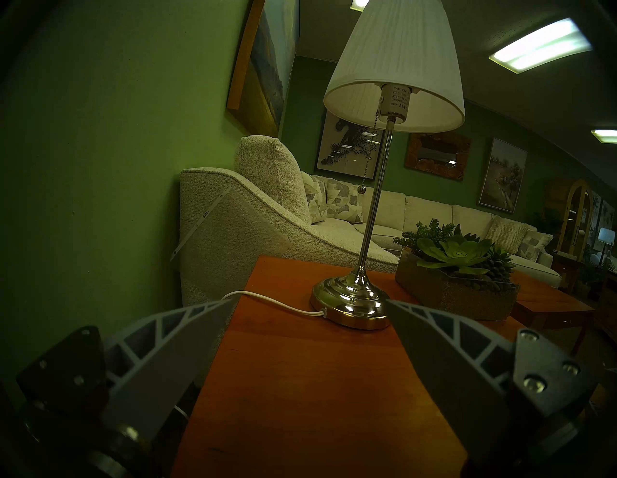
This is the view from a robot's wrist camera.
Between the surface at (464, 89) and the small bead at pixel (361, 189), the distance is 1.9 m.
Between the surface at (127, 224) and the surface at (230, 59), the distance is 0.7 m.
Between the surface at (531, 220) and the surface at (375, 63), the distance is 4.5 m.
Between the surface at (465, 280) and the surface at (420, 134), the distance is 3.0 m.
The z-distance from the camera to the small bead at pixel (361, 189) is 2.7 m.
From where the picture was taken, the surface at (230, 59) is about 0.8 m away.
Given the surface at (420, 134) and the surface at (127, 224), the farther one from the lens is the surface at (420, 134).
